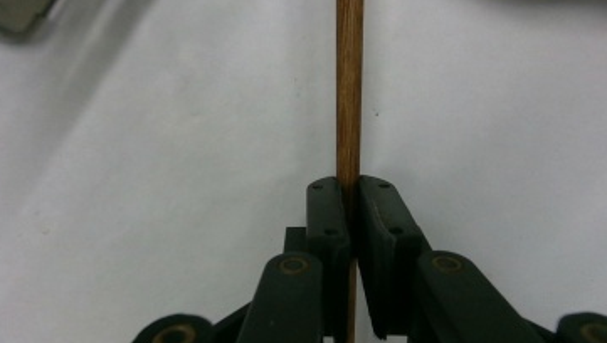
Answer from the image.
Prompt: Depth to the brown chopstick at <348, 81>, please. Answer in meters.
Response: 0.097 m

Prompt: Now determine: point <432, 263> or point <416, 52>, which is farther from the camera?
Response: point <416, 52>

Prompt: Report the depth value at point <47, 219>. Answer in meters.
Response: 0.122 m

Prompt: Which one is closer up, point <542, 221> or point <327, 217>?
Response: point <327, 217>

Prompt: Report the depth value at point <106, 39>. Answer in meters.
Response: 0.116 m

Prompt: Estimate the camera's range to point <422, 123>. Answer in meters.
Response: 0.115 m

